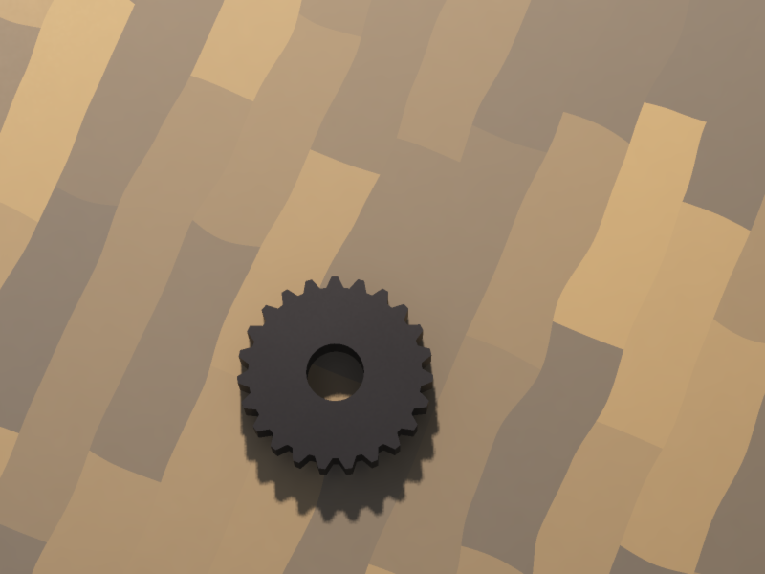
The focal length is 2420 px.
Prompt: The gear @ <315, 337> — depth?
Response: Approx. 55.3 centimetres

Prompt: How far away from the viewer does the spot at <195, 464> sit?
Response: Approx. 55.6 centimetres

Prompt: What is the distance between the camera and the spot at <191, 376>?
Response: Approx. 56.0 centimetres

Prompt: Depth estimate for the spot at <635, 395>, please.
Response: Approx. 55.9 centimetres

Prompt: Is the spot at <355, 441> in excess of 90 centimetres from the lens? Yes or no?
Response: No

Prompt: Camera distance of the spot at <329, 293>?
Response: Approx. 55.5 centimetres

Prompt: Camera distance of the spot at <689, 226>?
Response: Approx. 56.8 centimetres

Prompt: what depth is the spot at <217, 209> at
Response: Approx. 56.9 centimetres

